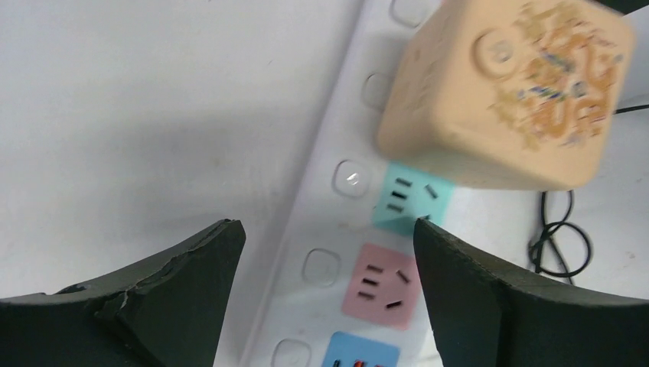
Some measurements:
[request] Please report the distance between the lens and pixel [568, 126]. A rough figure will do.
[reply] Around 9 centimetres
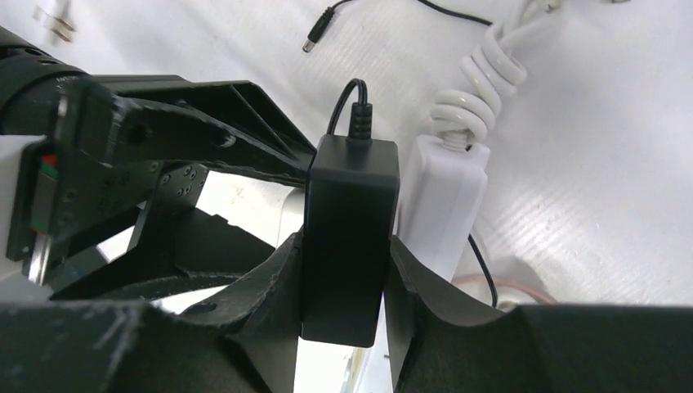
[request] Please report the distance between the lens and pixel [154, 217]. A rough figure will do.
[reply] Around 18 centimetres
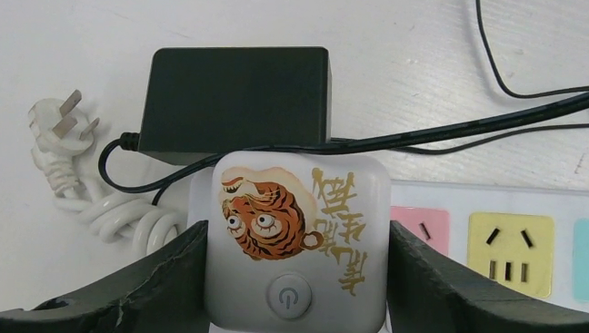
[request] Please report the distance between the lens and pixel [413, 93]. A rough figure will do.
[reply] Around 22 centimetres
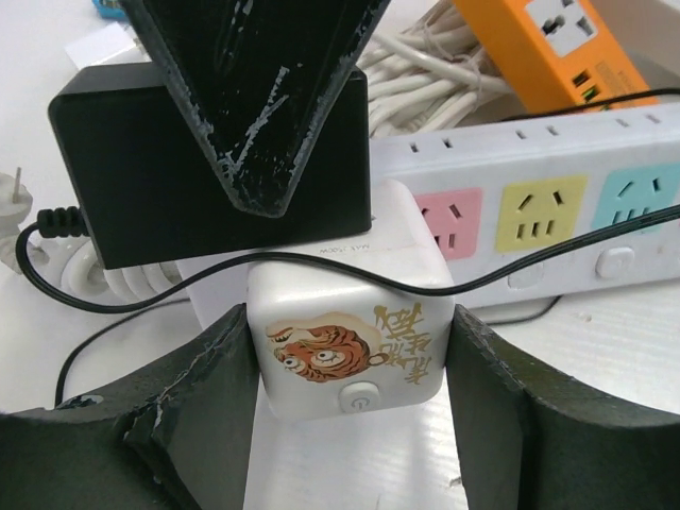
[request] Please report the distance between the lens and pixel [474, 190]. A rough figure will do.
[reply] Around 17 centimetres
